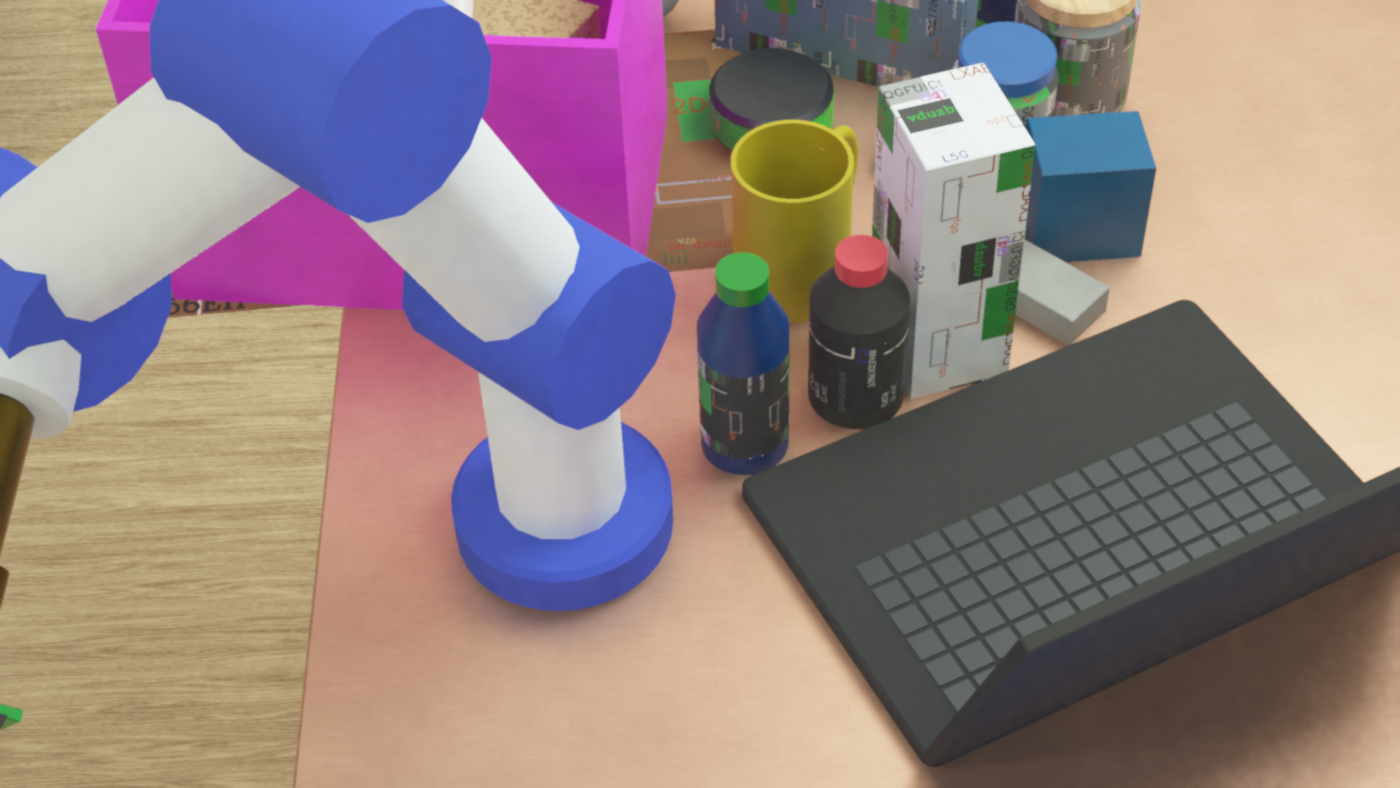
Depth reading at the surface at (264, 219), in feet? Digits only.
4.4
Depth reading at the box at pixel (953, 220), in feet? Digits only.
4.0
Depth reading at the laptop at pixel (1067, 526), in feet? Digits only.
4.1
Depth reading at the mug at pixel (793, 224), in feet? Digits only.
4.3
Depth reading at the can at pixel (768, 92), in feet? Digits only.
4.8
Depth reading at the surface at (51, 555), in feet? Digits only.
7.0
